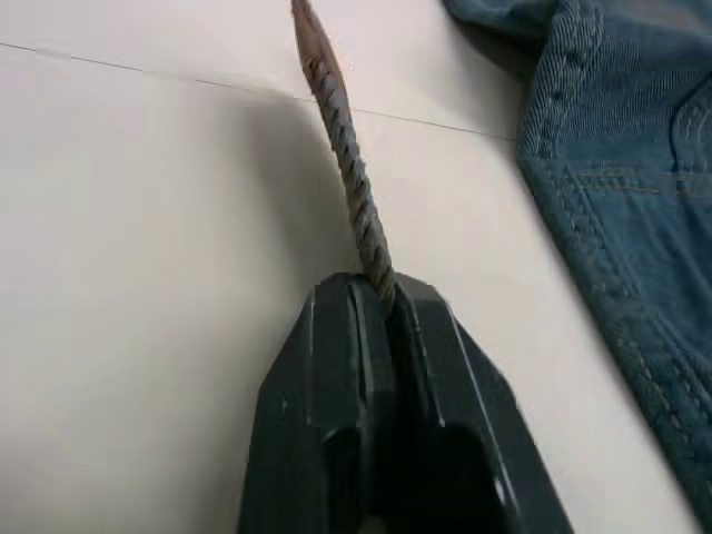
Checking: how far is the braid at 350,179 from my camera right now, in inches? 3.5
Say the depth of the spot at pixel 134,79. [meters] 0.129
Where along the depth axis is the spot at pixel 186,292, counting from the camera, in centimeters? 9.3
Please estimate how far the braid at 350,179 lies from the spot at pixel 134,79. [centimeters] 8.5
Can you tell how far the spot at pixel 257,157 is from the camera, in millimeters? 121
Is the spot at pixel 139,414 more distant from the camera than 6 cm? Yep
